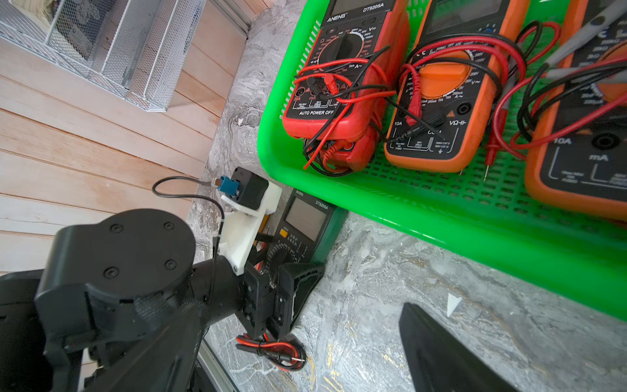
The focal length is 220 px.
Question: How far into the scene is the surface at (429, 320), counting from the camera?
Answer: about 8.2 cm

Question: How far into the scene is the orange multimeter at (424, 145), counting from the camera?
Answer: about 19.6 cm

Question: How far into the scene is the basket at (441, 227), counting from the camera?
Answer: about 12.7 cm

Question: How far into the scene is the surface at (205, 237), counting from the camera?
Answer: about 48.7 cm

